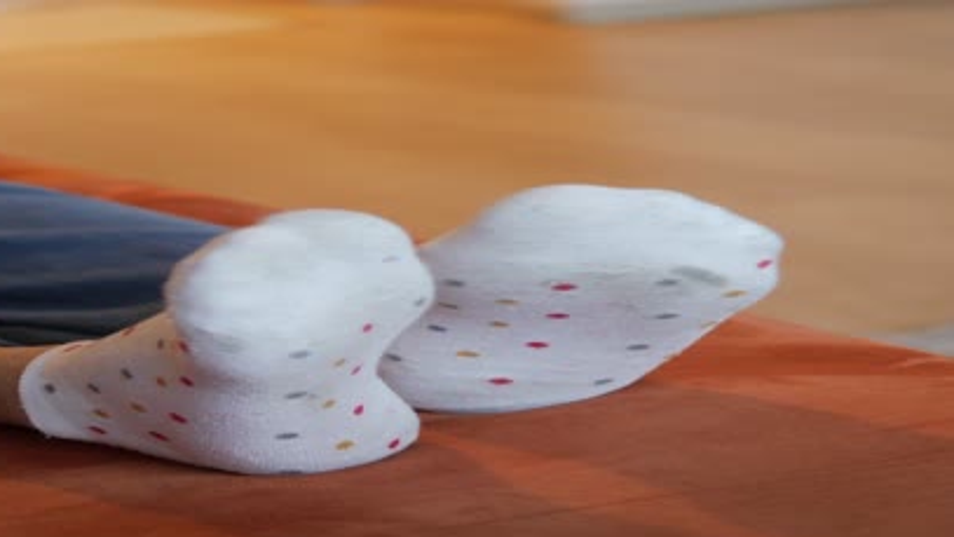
How far back from the lens is the surface at (85,385)? (in cm) Return JSON.
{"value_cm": 105.5}
What's the depth of the white polka dot sock near (251,352) in this frame? (in cm) Return JSON.
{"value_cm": 96.0}
What's the depth of the surface at (580,230) in this frame? (in cm) Return JSON.
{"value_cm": 105.2}
So how far away from us is the surface at (472,465) in this picture? (in cm) Return JSON.
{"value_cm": 103.2}
What is the depth value of the surface at (788,345)? (in cm) Return JSON.
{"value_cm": 118.1}
Estimate the distance that separates the white polka dot sock near (251,352) and the surface at (580,230). (in cm) Return JSON.
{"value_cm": 15.5}
